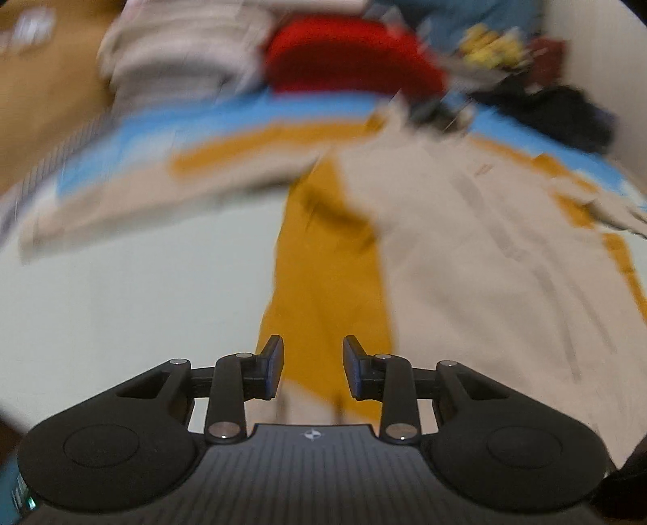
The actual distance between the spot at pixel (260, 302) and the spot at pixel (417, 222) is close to 201 mm.
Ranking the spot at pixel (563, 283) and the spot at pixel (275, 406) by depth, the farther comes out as the spot at pixel (563, 283).
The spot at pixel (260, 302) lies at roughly 270 mm from the camera.
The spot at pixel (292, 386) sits 208 mm from the camera.
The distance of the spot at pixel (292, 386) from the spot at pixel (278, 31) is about 987 mm.
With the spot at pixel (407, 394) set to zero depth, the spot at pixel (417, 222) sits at 260 mm.
